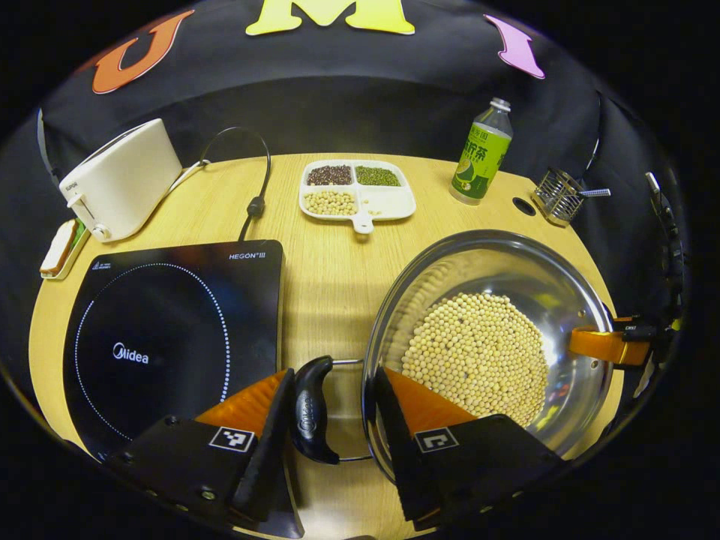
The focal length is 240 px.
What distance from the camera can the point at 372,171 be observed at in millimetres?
364

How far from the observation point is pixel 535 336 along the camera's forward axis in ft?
0.687

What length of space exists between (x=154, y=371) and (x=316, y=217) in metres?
0.254

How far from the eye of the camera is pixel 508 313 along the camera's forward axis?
223mm

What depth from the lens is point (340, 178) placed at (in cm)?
34.2

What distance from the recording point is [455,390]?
0.174m

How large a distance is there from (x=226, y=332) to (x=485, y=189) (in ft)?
1.298

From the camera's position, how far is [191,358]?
5.13 inches

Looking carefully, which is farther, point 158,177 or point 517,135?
point 517,135

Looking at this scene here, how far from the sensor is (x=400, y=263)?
0.268 metres

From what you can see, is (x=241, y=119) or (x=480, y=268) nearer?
(x=480, y=268)

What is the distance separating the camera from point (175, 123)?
1.022 feet

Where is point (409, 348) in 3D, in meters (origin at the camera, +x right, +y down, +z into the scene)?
(0.044, 0.077, 0.195)

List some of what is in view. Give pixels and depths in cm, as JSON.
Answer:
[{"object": "pot", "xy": [486, 353], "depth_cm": 19.7}, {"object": "tabletop", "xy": [322, 285], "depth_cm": 24.2}, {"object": "cooktop", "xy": [163, 337], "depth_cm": 13.4}]

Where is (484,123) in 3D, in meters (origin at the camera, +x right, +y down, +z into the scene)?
(0.172, -0.223, 0.234)

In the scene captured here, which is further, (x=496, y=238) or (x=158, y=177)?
(x=158, y=177)

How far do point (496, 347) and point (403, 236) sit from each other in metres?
0.183

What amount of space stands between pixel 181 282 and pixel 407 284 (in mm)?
187
